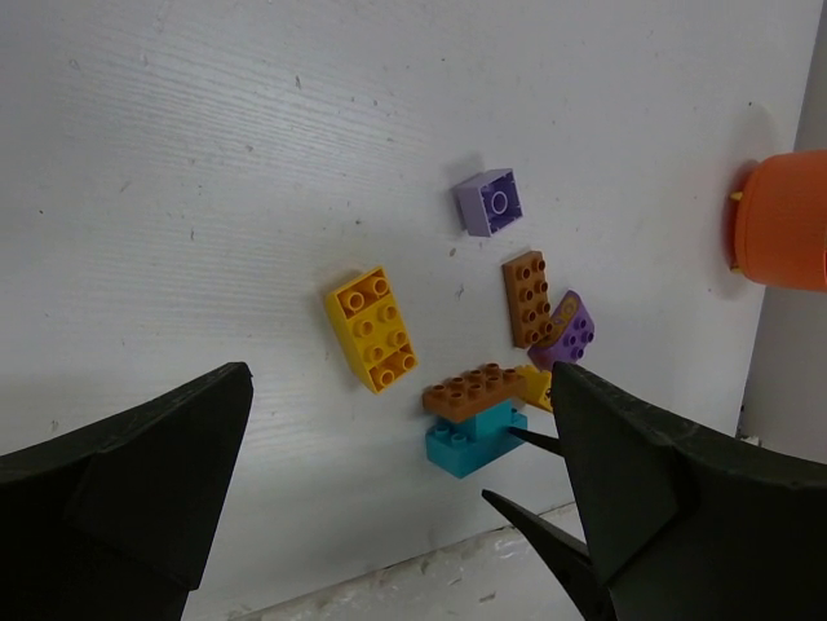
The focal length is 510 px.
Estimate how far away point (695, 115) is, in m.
0.474
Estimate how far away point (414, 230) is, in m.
0.293
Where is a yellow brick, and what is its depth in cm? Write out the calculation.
Position in the image: (374, 327)
Endpoints: (350, 281), (394, 381)
Size in pixels = sqrt((394 - 350)**2 + (381 - 281)**2) = 109 px
Physical size ~ 5.8 cm
Depth = focal length * physical size / size in pixels = 510 * 5.8 / 109 = 27.1 cm
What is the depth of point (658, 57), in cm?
41.8
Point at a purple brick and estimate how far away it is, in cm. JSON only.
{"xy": [489, 202], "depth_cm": 29.9}
